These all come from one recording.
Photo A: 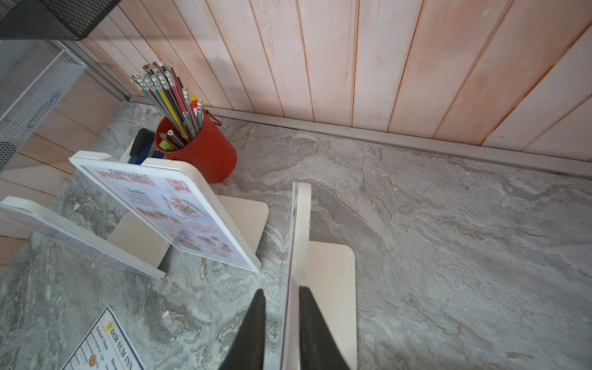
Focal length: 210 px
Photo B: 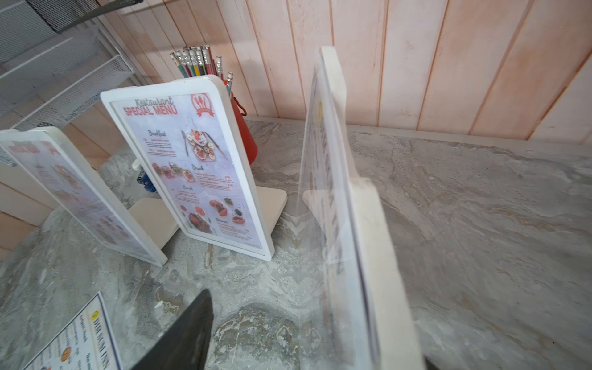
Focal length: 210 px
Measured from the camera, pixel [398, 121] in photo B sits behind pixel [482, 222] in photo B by 131 mm.
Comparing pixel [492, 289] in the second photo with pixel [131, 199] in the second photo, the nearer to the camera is pixel [492, 289] in the second photo.
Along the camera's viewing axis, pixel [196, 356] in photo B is 76 mm out.
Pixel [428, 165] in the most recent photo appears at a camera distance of 297 mm.
